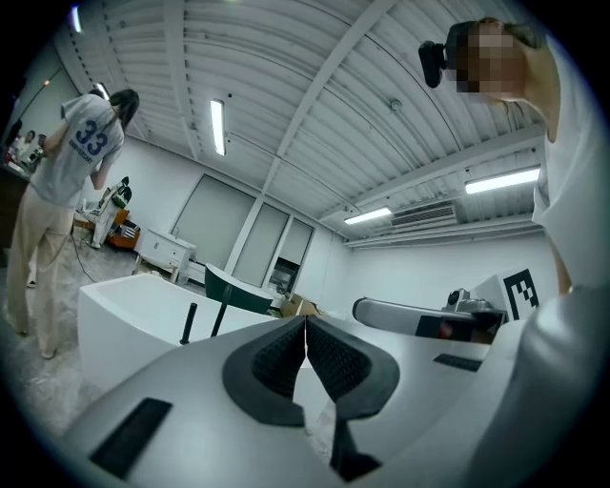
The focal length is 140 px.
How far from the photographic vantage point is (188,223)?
9.551ft

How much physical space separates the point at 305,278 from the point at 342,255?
1467 mm

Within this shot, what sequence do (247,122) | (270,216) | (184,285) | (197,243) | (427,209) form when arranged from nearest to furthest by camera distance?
(247,122) < (427,209) < (184,285) < (197,243) < (270,216)

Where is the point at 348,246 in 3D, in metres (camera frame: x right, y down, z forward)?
(1.436, 0.013, 4.539)

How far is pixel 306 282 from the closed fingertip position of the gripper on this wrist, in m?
3.945

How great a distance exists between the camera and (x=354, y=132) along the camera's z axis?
153.2 centimetres

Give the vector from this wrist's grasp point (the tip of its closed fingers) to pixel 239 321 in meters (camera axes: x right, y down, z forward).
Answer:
(-0.565, 0.603, 0.989)

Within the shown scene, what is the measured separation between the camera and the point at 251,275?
3469 millimetres

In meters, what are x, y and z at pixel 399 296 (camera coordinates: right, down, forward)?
(2.088, 1.113, 2.700)

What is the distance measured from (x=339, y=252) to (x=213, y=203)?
3.862 m

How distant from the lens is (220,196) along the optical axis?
3.283 m

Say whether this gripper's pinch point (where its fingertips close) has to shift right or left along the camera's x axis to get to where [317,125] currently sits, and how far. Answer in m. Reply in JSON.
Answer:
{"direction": "right", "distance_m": 0.178}

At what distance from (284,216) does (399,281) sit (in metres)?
3.355

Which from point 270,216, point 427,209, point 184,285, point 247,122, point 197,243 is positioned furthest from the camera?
point 270,216

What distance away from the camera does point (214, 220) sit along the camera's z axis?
3.209 metres

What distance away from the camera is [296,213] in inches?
160.77

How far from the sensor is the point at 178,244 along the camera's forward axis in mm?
2323

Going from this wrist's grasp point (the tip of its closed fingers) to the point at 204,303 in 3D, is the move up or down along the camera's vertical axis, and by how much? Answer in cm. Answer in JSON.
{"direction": "down", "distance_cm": 42.1}

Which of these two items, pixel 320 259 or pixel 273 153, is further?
pixel 320 259

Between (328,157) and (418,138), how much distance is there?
133.8 cm

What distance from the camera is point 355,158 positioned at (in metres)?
1.918

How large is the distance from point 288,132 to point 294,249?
292.3 cm

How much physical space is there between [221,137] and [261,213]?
211.8 centimetres

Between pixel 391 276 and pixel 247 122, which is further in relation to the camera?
pixel 391 276

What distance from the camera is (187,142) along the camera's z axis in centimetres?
241.1

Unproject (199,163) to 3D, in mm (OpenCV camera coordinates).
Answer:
(-2737, -2171, 2970)

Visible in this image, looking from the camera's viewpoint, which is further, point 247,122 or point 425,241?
point 425,241
